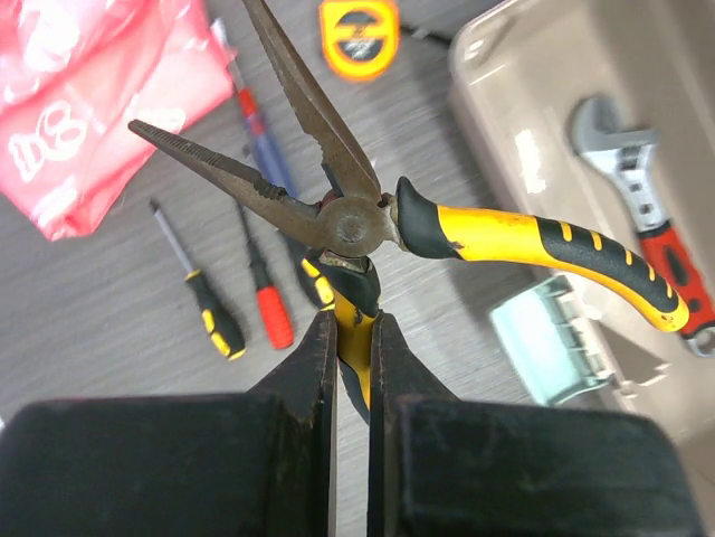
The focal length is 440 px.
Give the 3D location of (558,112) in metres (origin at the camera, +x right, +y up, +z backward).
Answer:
(0.171, 0.135, -0.372)

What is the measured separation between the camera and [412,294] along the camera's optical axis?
15.83 inches

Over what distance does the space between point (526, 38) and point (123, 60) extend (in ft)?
1.05

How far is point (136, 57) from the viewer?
0.33 m

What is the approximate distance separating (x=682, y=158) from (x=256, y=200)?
1.273 feet

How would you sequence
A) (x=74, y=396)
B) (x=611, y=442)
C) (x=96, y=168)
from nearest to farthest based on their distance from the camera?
(x=611, y=442), (x=96, y=168), (x=74, y=396)

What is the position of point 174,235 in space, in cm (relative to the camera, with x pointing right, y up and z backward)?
(-16.5, 3.1, -39.3)

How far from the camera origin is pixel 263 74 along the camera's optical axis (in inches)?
14.56

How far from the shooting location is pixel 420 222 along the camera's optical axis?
0.381 feet

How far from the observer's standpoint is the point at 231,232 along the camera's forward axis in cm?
39.3

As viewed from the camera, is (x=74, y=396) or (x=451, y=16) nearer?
(x=451, y=16)

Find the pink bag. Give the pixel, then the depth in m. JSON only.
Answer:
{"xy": [78, 101], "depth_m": 0.340}

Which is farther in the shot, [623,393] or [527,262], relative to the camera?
[623,393]

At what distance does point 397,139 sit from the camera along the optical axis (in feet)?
1.24

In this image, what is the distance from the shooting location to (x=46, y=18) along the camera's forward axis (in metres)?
0.29

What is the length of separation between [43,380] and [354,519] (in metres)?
0.34

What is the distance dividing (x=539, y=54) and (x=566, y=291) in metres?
0.21

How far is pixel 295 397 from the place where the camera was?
0.08 meters

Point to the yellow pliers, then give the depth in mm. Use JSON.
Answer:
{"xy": [525, 239], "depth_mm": 116}
